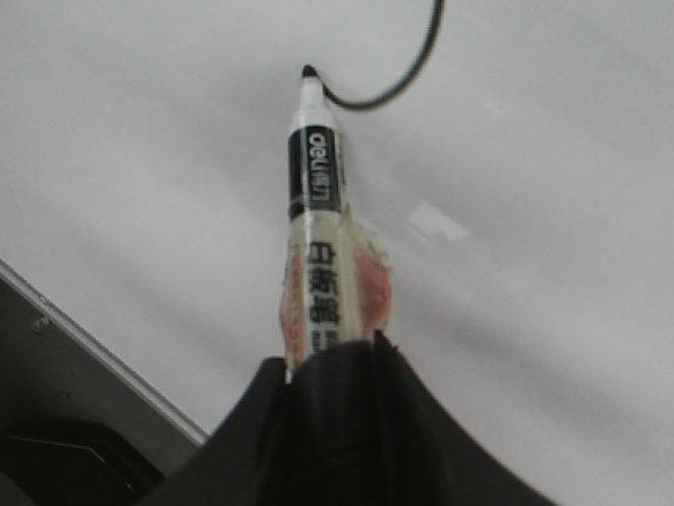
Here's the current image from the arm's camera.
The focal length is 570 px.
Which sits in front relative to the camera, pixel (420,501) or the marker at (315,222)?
pixel (420,501)
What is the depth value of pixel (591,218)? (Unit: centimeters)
approximately 15.3 centimeters
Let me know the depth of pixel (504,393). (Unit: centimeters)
approximately 20.3 centimeters
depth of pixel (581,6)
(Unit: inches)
approximately 5.1 inches
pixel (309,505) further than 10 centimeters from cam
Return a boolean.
false
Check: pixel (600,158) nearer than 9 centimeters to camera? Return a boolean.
false
